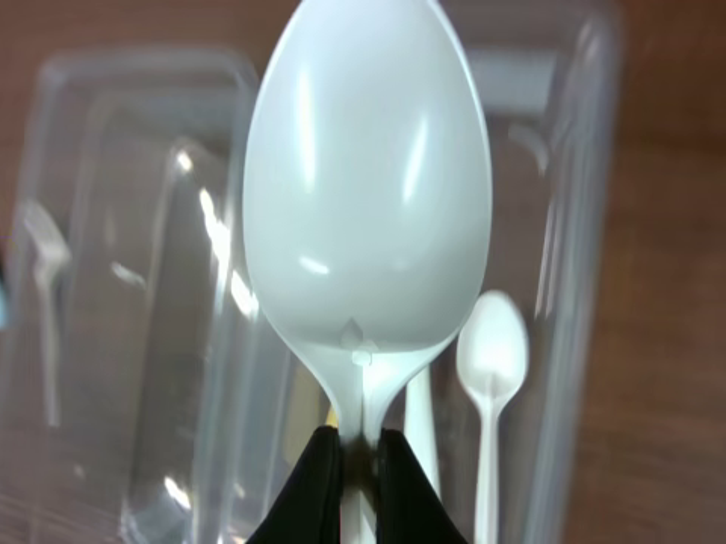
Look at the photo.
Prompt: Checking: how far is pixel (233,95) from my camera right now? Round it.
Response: Maybe 0.33 metres.

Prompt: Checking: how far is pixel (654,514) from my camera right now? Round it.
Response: Maybe 0.25 metres.

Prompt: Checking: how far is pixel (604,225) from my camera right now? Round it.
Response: Maybe 0.26 metres.

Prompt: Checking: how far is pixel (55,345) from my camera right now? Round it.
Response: Maybe 0.36 metres.

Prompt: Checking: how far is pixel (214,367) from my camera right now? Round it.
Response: Maybe 0.32 metres.

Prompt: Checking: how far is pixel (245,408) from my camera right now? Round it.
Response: Maybe 0.31 metres.

